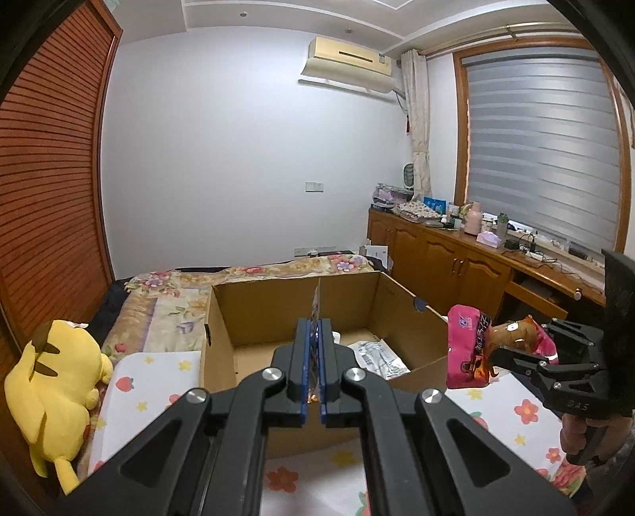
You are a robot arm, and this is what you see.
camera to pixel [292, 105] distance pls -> approx. 5.8 ft
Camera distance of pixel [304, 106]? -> approx. 5.9 ft
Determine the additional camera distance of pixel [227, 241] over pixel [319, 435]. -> approx. 5.9 ft
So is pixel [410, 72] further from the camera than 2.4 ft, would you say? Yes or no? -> yes
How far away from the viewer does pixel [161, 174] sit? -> approx. 5.2 ft
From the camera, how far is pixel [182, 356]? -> approx. 1.2 ft
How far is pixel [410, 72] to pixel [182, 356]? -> approx. 8.5 ft
